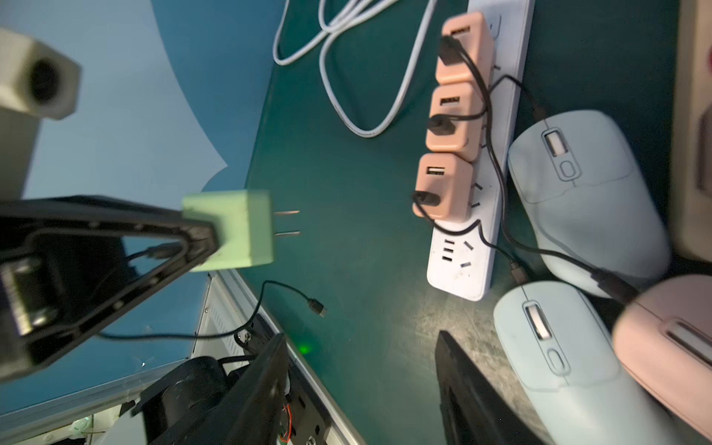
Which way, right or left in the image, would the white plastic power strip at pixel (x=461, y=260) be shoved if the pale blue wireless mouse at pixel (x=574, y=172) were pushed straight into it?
left
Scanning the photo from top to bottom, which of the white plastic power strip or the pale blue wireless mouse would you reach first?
the pale blue wireless mouse
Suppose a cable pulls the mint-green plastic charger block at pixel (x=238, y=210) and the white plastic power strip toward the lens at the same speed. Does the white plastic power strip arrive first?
no
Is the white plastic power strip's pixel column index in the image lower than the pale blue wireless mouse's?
yes
